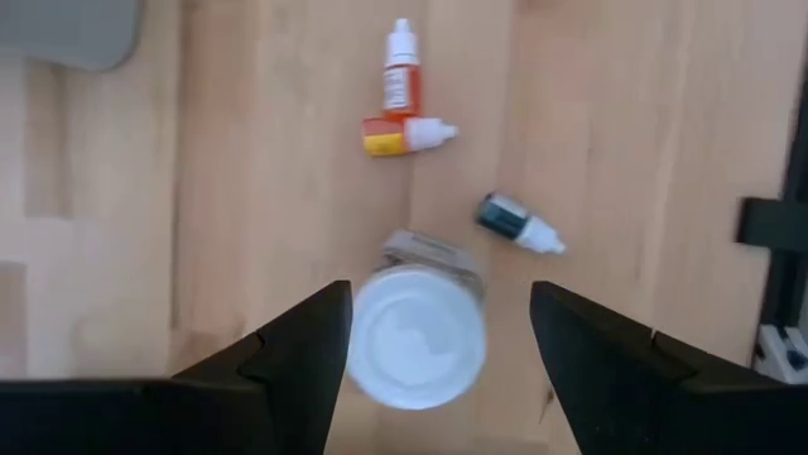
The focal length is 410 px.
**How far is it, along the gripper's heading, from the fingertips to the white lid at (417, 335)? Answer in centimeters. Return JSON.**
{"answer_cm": 1.4}

